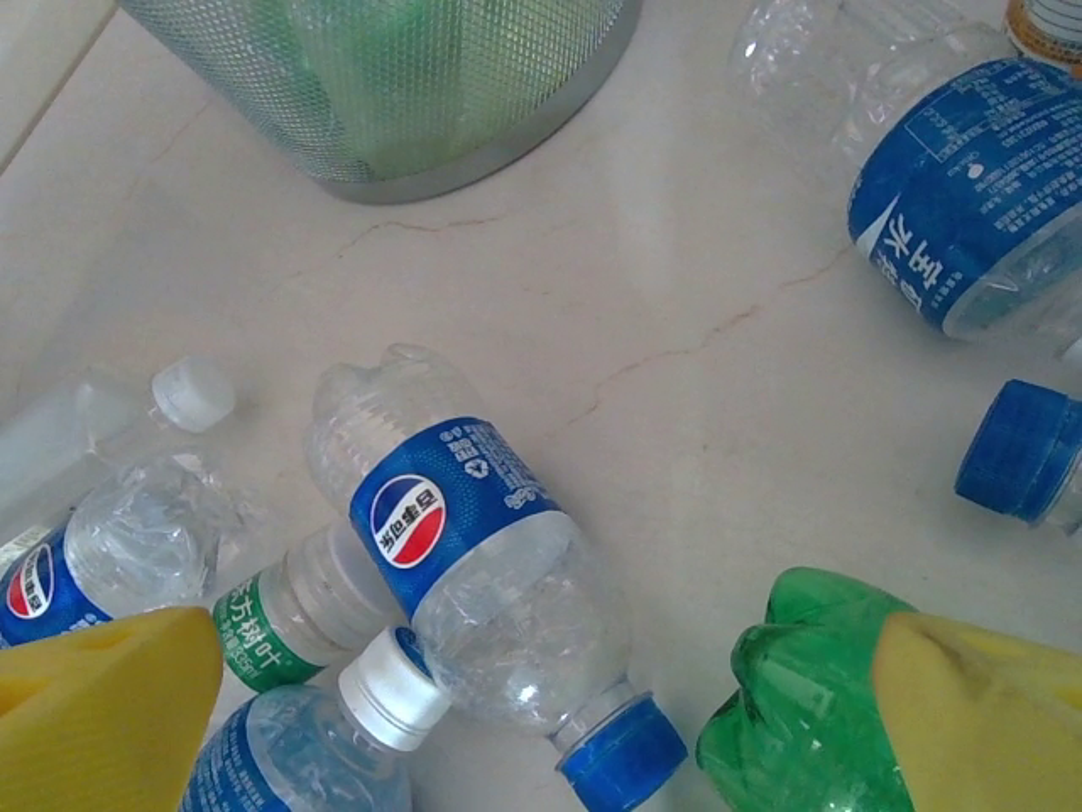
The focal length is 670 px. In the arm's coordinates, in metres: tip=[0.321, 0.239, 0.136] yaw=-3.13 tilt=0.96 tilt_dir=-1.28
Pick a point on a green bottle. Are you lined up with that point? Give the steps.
Green bottle: pixel (798, 743)
Where the gripper would land if lowered vertically: (692, 682)
Error right in the picture ~ 0.030 m
Error up in the picture ~ -0.014 m
Picture right, in the arm's axes = (cos(yaw), sin(yaw)) = (cos(-3.13), sin(-3.13)) = (-1.000, -0.012)
Picture up, in the arm's axes = (-sin(yaw), cos(yaw)) = (0.012, -1.000)
Move = error right * picture right + error up * picture up = 0.030 * (-1.000, -0.012) + (-0.014) * (0.012, -1.000) = (-0.030, 0.014) m
Target = tip + move = (0.321, 0.239) + (-0.030, 0.014) = (0.291, 0.253) m
Distance to move = sqrt((-0.030)**2 + 0.014**2) = 0.033 m
Lined up (within 0.02 m)? 0.033 >= 0.02, so no
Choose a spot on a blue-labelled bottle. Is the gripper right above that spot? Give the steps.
Blue-labelled bottle: pixel (516, 613)
Where the gripper would land if lowered vertically: (692, 682)
Error right in the picture ~ -0.036 m
Error up in the picture ~ 0.015 m
Picture right, in the arm's axes = (cos(yaw), sin(yaw)) = (cos(-3.13), sin(-3.13)) = (-1.000, -0.012)
Picture up, in the arm's axes = (-sin(yaw), cos(yaw)) = (0.012, -1.000)
Move = error right * picture right + error up * picture up = -0.036 * (-1.000, -0.012) + 0.015 * (0.012, -1.000) = (0.036, -0.015) m
Target = tip + move = (0.321, 0.239) + (0.036, -0.015) = (0.357, 0.224) m
Distance to move = sqrt(0.036**2 + (-0.015)**2) = 0.039 m
Lined up (within 0.02 m)? 0.039 >= 0.02, so no
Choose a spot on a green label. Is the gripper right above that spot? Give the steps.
Green label: pixel (264, 663)
Where the gripper would land if lowered vertically: (692, 682)
Error right in the picture ~ -0.125 m
Error up in the picture ~ 0.004 m
Picture right, in the arm's axes = (cos(yaw), sin(yaw)) = (cos(-3.13), sin(-3.13)) = (-1.000, -0.012)
Picture up, in the arm's axes = (-sin(yaw), cos(yaw)) = (0.012, -1.000)
Move = error right * picture right + error up * picture up = -0.125 * (-1.000, -0.012) + 0.004 * (0.012, -1.000) = (0.125, -0.003) m
Target = tip + move = (0.321, 0.239) + (0.125, -0.003) = (0.446, 0.236) m
Distance to move = sqrt(0.125**2 + (-0.003)**2) = 0.125 m
Lined up (within 0.02 m)? 0.125 >= 0.02, so no
